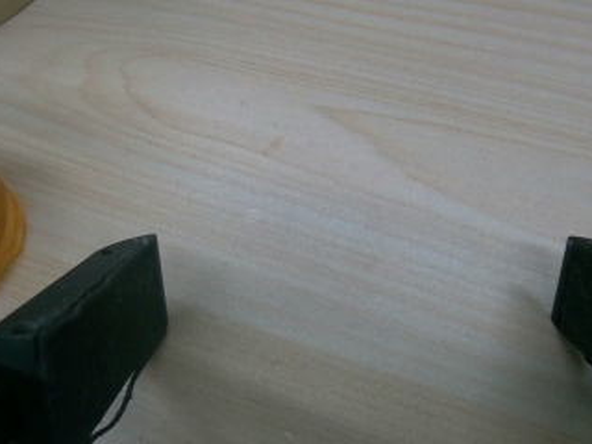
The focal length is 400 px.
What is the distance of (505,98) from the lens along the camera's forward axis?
0.12 m

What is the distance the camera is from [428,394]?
0.09 m

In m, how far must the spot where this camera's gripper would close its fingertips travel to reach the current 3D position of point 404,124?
0.04

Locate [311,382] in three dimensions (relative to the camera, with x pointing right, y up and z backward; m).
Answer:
(0.004, -0.036, -0.090)

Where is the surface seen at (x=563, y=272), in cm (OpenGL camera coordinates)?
(5.4, -1.0, -7.8)

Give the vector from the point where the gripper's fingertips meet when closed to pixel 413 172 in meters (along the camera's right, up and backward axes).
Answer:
(0.018, 0.021, -0.002)

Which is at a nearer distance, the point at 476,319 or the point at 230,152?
the point at 476,319

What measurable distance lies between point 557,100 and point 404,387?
4.05 inches

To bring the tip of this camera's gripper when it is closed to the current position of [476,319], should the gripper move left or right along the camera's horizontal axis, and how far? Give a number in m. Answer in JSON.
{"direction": "right", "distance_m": 0.027}

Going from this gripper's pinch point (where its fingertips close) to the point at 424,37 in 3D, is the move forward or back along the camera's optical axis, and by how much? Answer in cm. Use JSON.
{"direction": "forward", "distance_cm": 2.8}

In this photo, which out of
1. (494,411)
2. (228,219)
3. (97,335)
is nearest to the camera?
(97,335)

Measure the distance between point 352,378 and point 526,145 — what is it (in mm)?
85

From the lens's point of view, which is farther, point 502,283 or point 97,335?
point 502,283

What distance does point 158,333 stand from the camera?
0.09 meters

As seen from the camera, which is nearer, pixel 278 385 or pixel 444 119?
pixel 278 385

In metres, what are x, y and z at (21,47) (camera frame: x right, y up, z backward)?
(-0.097, 0.062, -0.148)

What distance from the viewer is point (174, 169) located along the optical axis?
119mm

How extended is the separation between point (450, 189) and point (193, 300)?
75 mm

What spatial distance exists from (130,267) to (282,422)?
0.05 meters

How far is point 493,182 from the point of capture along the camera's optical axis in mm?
111

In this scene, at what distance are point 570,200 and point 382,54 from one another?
76 millimetres

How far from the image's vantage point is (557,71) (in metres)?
0.13

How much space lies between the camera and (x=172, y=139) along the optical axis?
12.4cm

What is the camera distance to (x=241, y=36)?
0.14 metres

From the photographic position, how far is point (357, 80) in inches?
5.18

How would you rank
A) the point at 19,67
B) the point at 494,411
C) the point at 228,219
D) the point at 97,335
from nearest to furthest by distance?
the point at 97,335
the point at 494,411
the point at 228,219
the point at 19,67
